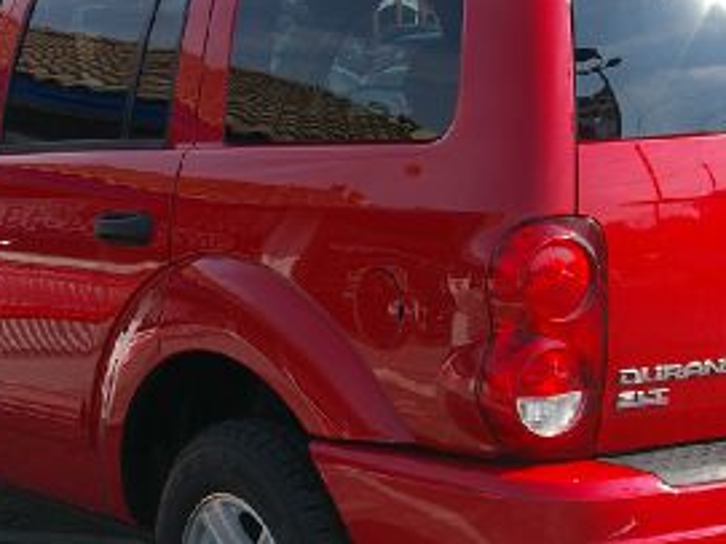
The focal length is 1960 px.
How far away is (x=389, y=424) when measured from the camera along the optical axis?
378 centimetres

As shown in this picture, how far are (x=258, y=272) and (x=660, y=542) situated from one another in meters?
1.07

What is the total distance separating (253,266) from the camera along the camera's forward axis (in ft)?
13.5

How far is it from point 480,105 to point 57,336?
1539 mm

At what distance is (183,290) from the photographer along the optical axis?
4289 mm

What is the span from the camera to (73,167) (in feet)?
15.7

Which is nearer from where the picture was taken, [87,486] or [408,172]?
[408,172]

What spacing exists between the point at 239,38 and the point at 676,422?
4.52ft

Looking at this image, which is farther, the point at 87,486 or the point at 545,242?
the point at 87,486

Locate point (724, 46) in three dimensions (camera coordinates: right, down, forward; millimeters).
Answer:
(698, -435, 3772)

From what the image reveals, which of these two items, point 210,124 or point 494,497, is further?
point 210,124

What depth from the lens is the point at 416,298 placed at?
371cm

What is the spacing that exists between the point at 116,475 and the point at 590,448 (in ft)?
4.94

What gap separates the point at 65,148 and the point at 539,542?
6.14ft

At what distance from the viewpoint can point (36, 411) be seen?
196 inches

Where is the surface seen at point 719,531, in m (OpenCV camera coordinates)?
(0.65, 0.48, 3.55)

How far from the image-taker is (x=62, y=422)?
4881 millimetres

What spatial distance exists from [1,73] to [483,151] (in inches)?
79.1

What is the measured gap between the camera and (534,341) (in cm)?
353

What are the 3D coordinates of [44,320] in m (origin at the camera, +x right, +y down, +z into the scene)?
(-0.77, 0.12, 4.85)

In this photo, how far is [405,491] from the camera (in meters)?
3.70
